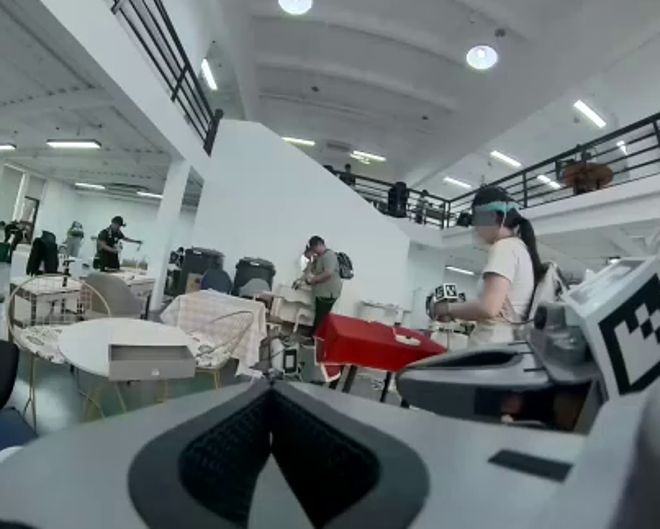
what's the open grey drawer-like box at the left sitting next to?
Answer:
a white table
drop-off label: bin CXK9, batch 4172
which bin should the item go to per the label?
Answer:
It should go to bin CXK9.
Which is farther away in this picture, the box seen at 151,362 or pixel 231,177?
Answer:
Pixel 231,177
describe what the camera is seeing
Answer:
A large white-walled indoor space with tables, chairs and several people working, an upper level with black railings, and dark gripper jaws in the foreground.
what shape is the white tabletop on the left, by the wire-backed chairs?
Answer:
round
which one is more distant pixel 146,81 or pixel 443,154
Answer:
Pixel 443,154
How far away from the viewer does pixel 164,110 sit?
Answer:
7 feet
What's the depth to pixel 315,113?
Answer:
22 feet
